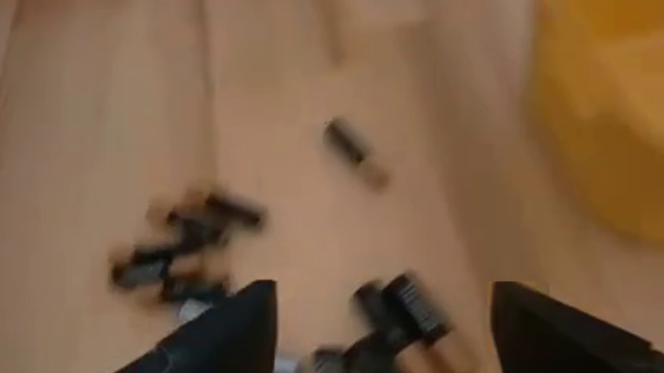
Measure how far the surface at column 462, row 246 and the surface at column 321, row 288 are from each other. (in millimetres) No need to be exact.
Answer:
67 mm
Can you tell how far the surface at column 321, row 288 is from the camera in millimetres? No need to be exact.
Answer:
240 mm
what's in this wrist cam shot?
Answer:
A blurry view of black and copper-colored cylinders that look like batteries scattered on a light wood surface, with part of a yellow-orange object at the right and dark gripper fingers at the bottom.
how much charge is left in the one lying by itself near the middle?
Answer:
Can't tell from a photo.
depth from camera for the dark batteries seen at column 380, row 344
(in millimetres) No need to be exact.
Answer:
211 mm
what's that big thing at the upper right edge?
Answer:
It's a yellow-orange object with a curved side, possibly a container, only partly in view.
